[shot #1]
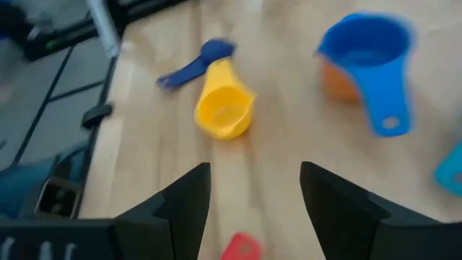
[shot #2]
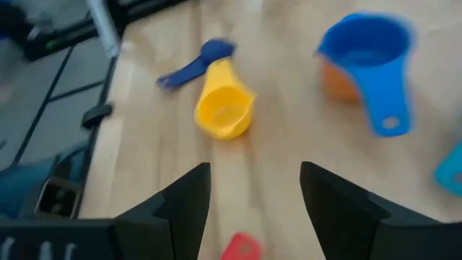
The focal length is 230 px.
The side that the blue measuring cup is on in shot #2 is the right.
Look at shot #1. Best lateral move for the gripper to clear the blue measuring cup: left.
